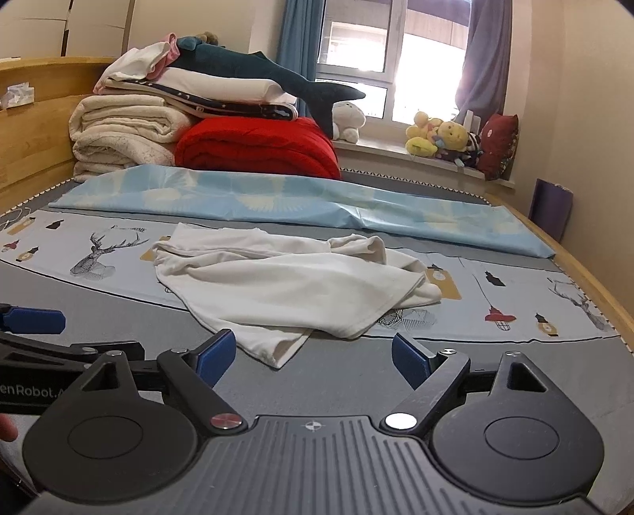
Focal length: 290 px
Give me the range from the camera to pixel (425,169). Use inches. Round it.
54 in

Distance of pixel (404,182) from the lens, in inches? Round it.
54 in

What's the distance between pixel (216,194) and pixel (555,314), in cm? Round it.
100 cm

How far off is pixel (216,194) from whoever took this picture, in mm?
876 mm

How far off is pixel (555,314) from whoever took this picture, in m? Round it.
0.53 m

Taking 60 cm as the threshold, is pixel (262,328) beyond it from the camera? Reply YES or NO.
NO

